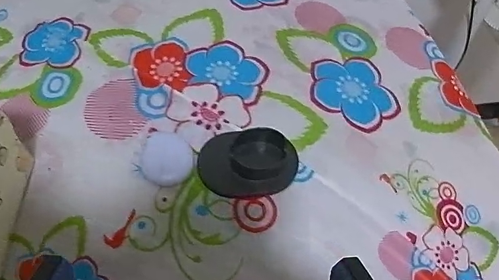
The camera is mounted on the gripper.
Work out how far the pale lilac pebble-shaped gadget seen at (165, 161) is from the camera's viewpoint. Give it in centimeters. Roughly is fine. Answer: 29 centimeters.
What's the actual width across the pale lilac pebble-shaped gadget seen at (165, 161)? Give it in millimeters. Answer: 39 millimeters.
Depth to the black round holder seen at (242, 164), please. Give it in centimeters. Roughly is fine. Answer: 28 centimeters.
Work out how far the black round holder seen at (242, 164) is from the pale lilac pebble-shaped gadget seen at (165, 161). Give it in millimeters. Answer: 54 millimeters.
